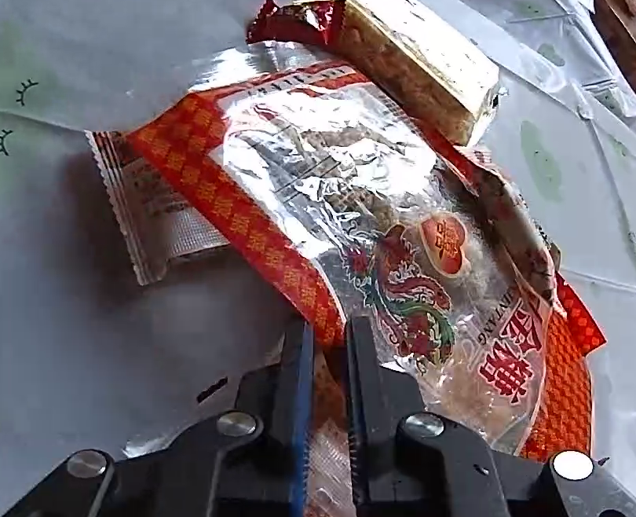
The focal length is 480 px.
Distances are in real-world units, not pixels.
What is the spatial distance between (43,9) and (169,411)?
0.492 ft

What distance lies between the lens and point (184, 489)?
0.061 m

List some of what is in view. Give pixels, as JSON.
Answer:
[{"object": "clear snack bag", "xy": [321, 157]}]

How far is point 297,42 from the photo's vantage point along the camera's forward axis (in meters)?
0.199

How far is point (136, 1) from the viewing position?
0.562 feet

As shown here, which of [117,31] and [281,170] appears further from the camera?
[117,31]

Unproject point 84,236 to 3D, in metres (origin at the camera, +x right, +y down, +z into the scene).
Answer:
(-0.067, -0.005, 0.127)

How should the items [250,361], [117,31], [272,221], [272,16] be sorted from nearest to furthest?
[272,221], [250,361], [117,31], [272,16]

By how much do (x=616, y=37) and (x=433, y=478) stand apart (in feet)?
3.272

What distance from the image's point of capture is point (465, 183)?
17.6 cm

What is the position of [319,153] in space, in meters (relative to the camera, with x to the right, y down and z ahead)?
(0.000, -0.031, 0.142)

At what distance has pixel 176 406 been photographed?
123mm

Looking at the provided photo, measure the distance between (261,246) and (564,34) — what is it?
73.1cm

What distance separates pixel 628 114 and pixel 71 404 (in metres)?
0.689

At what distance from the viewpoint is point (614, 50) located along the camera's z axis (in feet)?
2.474

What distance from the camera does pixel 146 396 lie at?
12.0 cm

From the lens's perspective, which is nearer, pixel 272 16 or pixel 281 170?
pixel 281 170

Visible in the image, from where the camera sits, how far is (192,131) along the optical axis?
0.120m
